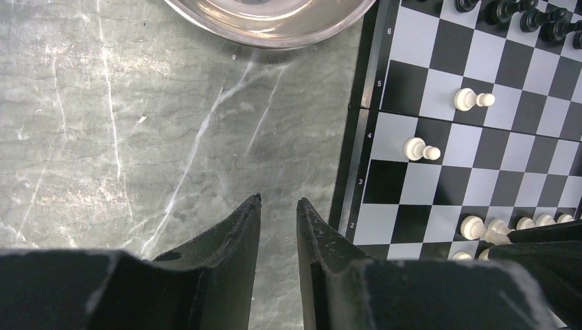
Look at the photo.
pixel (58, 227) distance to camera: 16.3 cm
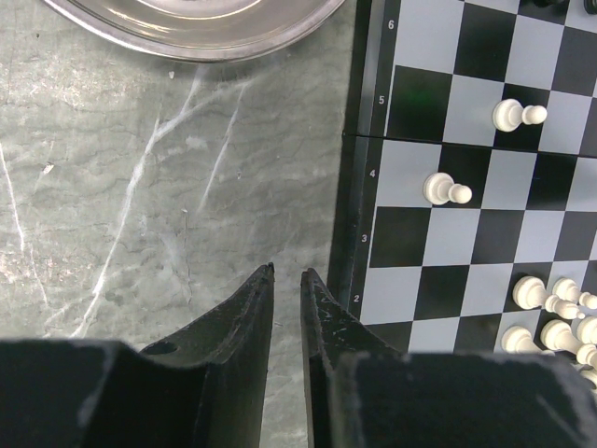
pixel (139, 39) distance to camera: 12.6 cm
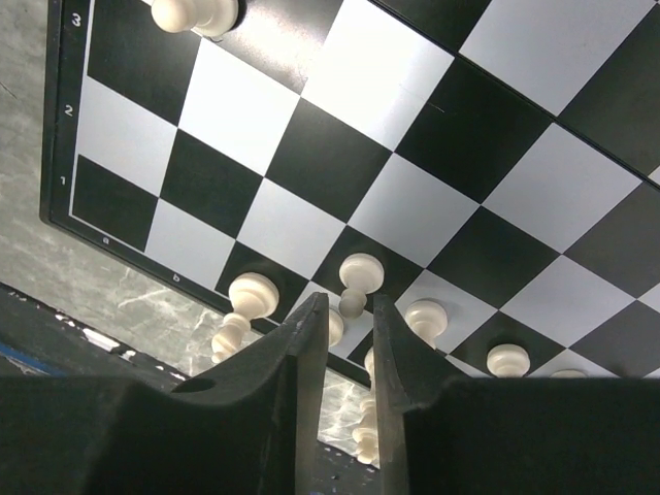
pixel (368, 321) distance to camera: 17.8 cm
